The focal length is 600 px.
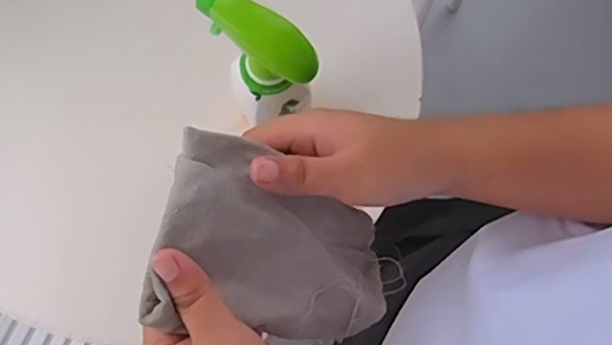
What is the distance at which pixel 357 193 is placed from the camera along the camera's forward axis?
308 millimetres

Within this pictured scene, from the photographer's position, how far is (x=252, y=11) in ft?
1.36

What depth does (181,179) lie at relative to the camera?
0.911ft

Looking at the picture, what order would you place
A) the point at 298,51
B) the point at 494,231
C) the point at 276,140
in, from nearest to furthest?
the point at 276,140
the point at 494,231
the point at 298,51

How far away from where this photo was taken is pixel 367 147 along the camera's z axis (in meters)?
0.30

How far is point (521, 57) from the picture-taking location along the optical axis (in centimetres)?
155.6

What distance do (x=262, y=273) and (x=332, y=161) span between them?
0.217 feet

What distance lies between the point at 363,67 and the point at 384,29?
0.181ft

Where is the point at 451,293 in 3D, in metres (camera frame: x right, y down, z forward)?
(0.077, 0.064, 0.320)

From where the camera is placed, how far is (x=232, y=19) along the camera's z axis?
0.41 m

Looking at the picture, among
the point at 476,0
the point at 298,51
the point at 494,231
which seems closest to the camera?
the point at 494,231

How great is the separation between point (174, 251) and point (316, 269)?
8.3cm

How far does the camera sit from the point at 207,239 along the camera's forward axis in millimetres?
283

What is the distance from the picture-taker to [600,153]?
32.7 cm

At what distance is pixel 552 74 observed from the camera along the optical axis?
1.57 m

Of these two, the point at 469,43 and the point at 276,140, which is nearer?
the point at 276,140

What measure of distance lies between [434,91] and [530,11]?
29.6cm

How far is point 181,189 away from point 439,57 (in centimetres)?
135.2

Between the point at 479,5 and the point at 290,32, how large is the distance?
119.6cm

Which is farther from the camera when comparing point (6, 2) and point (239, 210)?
point (6, 2)

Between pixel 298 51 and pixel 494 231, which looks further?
pixel 298 51

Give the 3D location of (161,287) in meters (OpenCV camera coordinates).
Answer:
(-0.066, 0.052, 0.269)

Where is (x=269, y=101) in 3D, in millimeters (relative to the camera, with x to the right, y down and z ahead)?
(-30, -57, 483)
